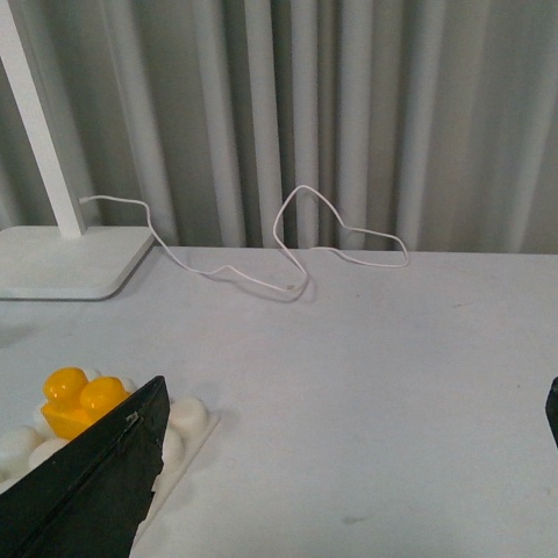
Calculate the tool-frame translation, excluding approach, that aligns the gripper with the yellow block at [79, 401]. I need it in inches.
It's 6.1 in left and 5.5 in down.

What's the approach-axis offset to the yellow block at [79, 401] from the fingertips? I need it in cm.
That'd be 13.7 cm.

